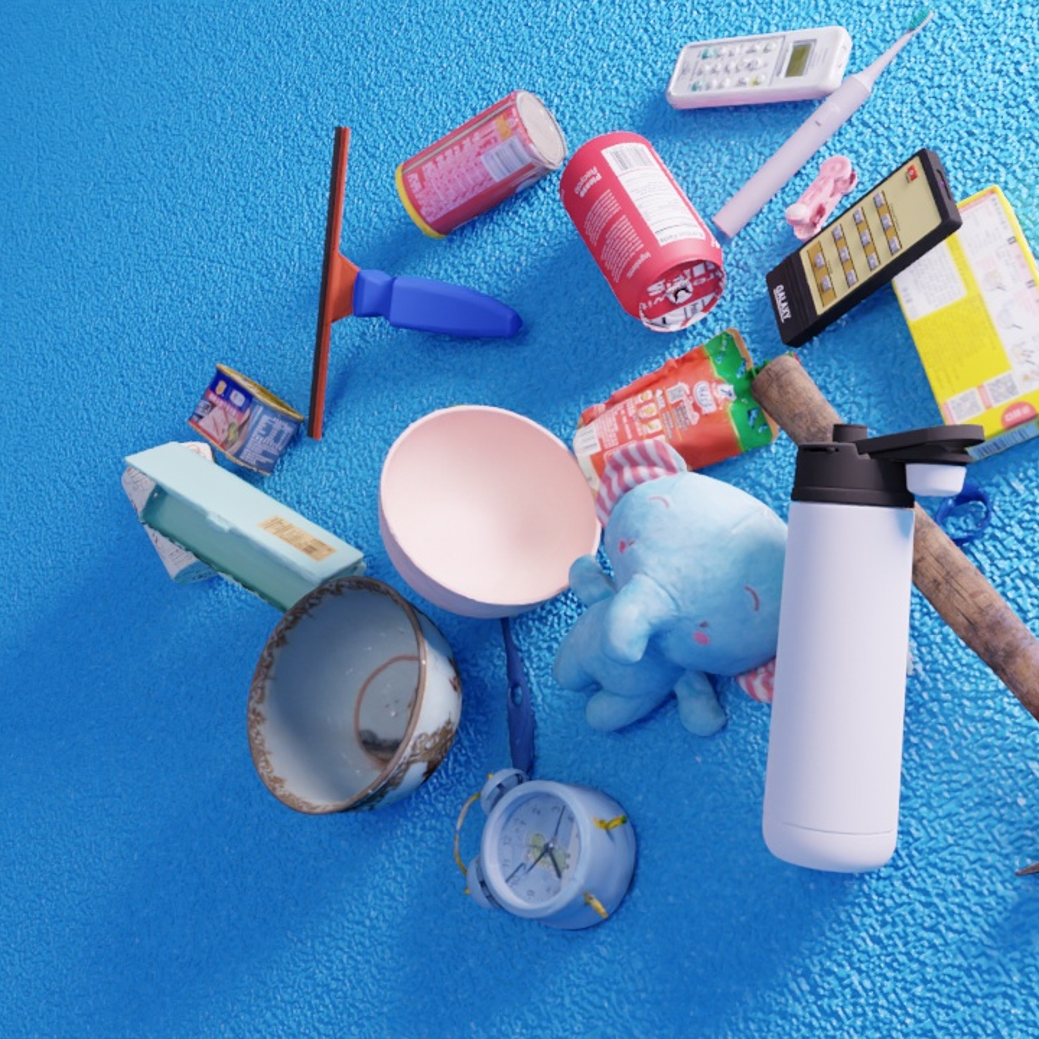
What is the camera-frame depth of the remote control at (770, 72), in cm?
92.4
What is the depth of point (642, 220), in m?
0.872
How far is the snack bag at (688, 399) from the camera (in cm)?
86.2
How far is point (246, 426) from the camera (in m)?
1.098
